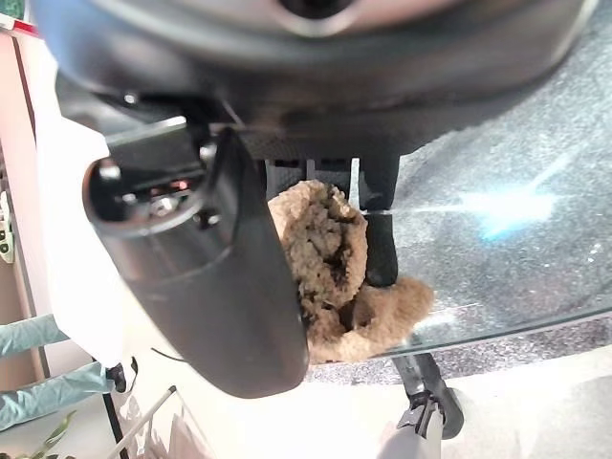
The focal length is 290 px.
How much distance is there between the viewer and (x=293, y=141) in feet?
0.23

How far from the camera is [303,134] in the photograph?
0.199 feet

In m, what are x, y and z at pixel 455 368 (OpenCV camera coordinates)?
(0.282, 0.243, 0.537)

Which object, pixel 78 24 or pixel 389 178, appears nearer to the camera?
pixel 78 24

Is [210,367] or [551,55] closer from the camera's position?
[551,55]

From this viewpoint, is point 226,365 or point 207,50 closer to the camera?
point 207,50

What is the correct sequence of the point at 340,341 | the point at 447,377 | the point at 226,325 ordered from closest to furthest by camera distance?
the point at 226,325 → the point at 340,341 → the point at 447,377

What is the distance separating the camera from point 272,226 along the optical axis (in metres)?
0.06

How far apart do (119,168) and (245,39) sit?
0.03 metres

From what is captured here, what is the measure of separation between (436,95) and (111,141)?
0.184 ft

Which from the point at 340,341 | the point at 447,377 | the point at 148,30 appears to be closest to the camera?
the point at 148,30

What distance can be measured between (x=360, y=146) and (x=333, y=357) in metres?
0.06

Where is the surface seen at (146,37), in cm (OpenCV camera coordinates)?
(-2.1, -2.7, 3.8)

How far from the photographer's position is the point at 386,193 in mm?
107

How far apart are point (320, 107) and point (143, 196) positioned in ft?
0.12

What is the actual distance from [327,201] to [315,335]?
4.3 cm

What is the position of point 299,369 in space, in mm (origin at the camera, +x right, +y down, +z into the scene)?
(-2, 37, 81)

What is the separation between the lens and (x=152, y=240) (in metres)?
0.05

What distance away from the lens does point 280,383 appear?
8.1cm

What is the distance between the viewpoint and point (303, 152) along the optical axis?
7.5 centimetres

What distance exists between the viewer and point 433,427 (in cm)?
47.8

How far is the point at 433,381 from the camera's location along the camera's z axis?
54.1 cm
